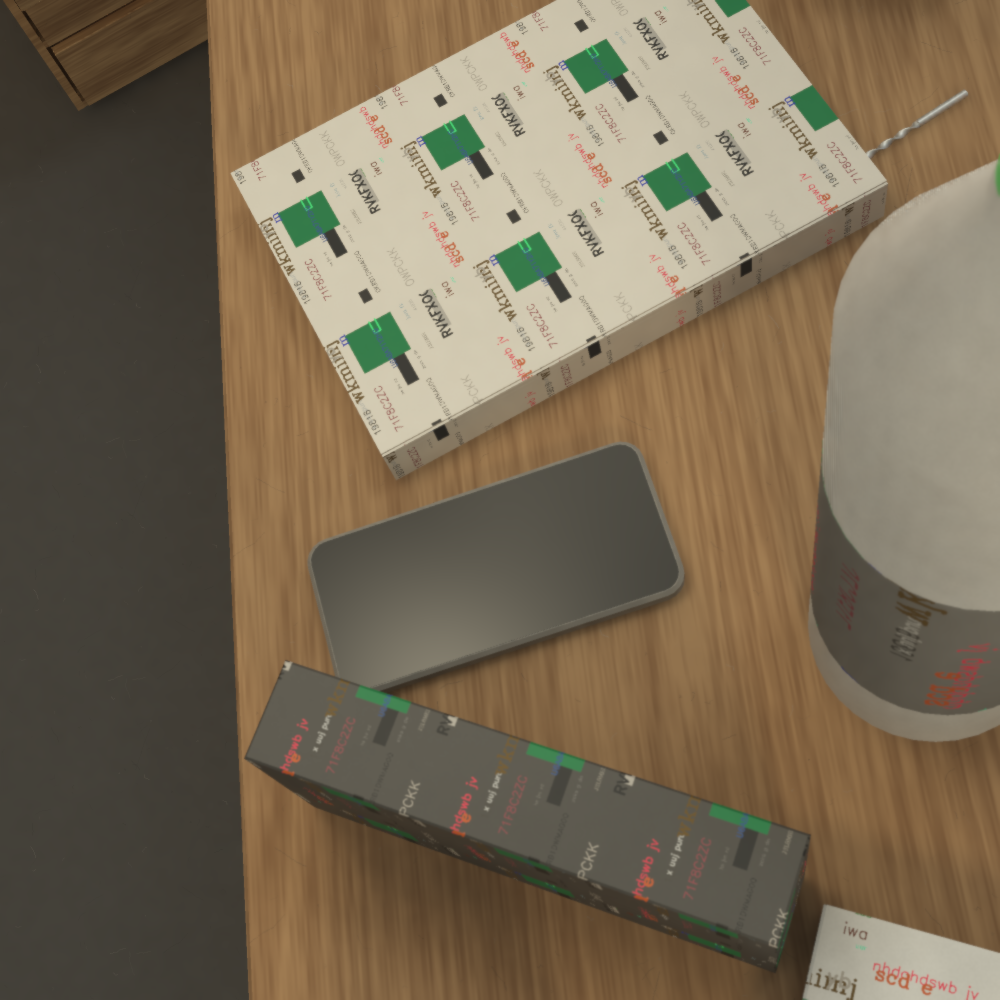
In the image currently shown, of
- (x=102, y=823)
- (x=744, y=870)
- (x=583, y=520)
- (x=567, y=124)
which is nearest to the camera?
(x=744, y=870)

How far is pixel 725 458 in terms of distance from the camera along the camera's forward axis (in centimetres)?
60.5

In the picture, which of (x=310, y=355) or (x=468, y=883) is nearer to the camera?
(x=468, y=883)

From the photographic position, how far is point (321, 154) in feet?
2.17

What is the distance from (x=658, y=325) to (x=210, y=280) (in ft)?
3.41

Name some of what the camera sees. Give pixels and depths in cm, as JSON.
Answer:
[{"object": "book", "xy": [552, 207], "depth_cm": 63.2}]

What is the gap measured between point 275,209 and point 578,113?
13.6 cm

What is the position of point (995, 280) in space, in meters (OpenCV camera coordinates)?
(0.101, -0.045, 0.309)

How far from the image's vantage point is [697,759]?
0.56 m

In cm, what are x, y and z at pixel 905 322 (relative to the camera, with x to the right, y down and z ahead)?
(8.9, -3.9, 33.3)

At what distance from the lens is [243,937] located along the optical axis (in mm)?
1319

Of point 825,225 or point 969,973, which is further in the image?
point 825,225

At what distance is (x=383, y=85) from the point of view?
0.70 m

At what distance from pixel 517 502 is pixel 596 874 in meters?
0.18

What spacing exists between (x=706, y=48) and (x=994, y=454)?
367 millimetres

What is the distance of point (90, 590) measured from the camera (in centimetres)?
146.9

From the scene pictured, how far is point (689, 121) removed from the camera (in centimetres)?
63.7

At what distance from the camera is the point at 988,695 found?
0.49 meters
